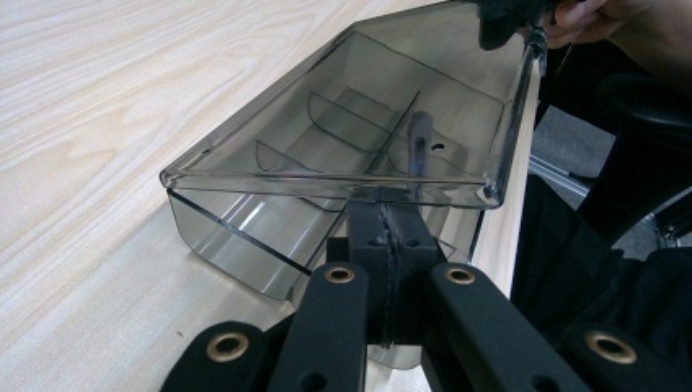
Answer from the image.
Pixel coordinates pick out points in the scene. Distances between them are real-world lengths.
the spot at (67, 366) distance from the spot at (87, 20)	10.0 inches.
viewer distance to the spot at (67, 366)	5.3 inches.
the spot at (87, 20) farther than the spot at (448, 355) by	7.8 inches.
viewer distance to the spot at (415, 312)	3.1 inches.
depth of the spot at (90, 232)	6.7 inches.
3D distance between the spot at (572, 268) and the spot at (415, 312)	13.1 inches.
